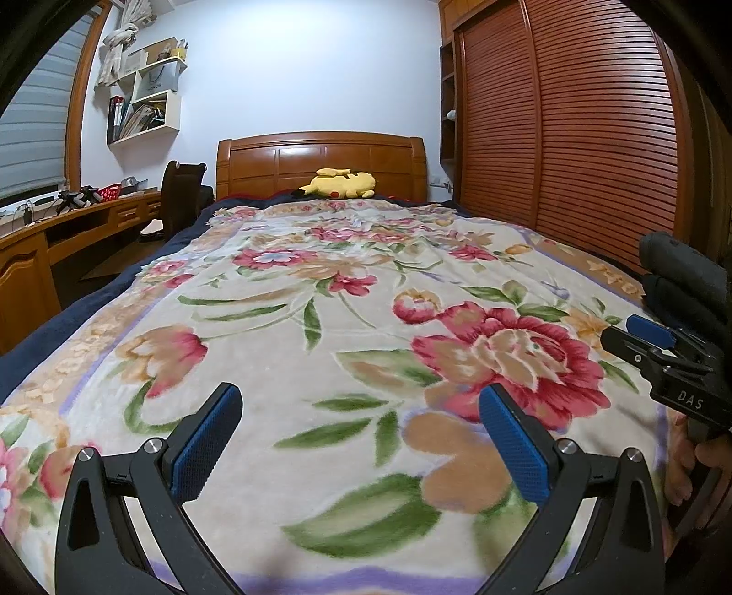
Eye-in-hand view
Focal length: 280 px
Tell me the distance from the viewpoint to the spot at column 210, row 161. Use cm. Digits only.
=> 150.1
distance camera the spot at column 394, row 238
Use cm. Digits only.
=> 82.6
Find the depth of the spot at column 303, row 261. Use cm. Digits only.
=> 60.7
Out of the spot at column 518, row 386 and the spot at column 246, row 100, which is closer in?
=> spot at column 518, row 386
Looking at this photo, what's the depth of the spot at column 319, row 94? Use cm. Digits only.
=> 148.4
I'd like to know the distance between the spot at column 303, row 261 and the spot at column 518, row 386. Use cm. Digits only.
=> 49.3
